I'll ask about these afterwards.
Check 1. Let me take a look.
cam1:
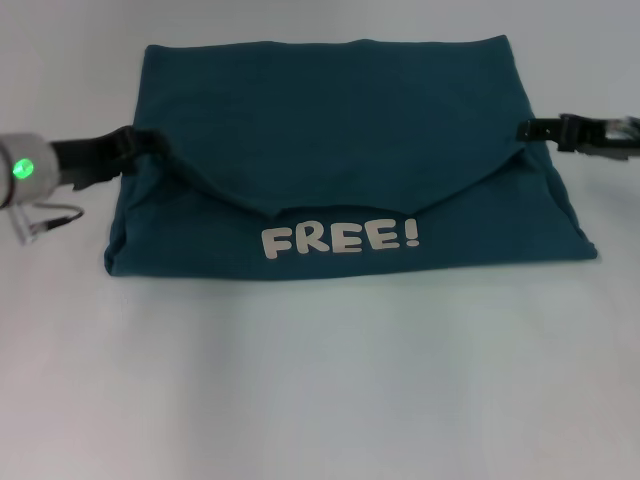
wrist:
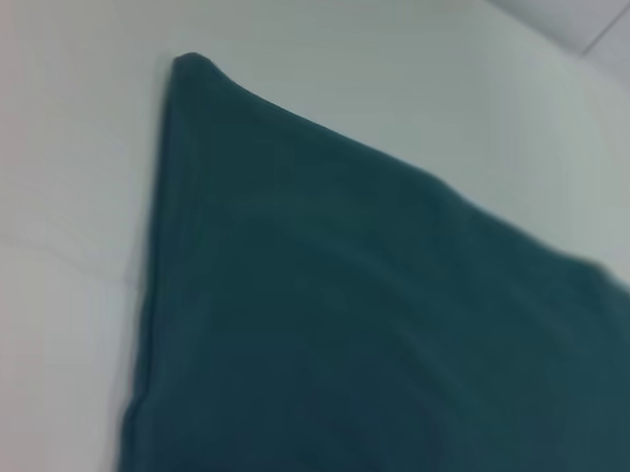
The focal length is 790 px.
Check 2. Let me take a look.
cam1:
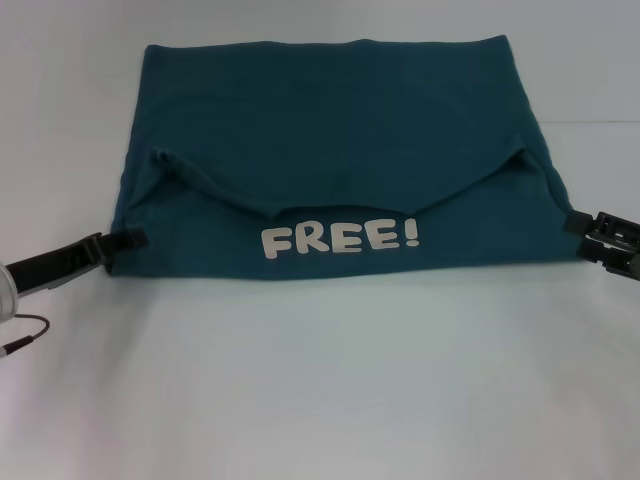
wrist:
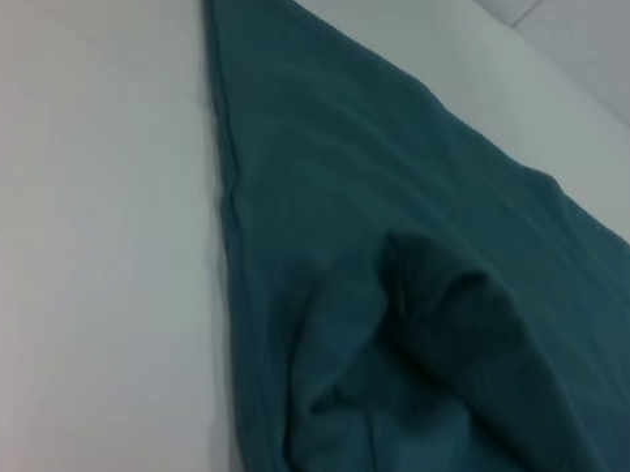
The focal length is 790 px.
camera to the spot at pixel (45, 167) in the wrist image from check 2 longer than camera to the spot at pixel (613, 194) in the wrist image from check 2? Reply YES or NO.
NO.
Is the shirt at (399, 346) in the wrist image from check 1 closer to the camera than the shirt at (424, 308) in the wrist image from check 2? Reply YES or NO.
NO.
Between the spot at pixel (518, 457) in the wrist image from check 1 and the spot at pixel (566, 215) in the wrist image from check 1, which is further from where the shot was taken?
spot at pixel (566, 215) in the wrist image from check 1
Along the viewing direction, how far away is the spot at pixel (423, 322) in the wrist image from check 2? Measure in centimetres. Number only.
33.2
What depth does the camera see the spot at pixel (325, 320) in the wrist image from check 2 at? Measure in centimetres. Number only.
29.7
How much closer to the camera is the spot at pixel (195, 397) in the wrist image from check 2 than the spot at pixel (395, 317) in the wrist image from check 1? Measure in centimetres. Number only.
16.9
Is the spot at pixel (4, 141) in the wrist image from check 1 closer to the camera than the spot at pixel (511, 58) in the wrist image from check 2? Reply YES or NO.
YES.
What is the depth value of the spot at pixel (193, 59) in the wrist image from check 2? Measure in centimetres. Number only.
36.4
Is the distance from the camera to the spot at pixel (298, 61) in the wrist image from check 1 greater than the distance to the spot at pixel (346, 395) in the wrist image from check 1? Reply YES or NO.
YES.
